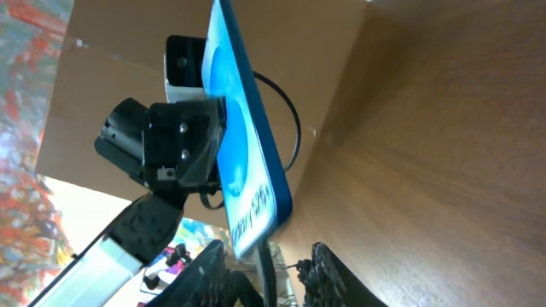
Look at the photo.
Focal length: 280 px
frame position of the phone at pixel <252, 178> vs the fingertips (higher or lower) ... higher
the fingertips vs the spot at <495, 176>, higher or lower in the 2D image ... lower
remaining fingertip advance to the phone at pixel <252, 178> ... 1.6in
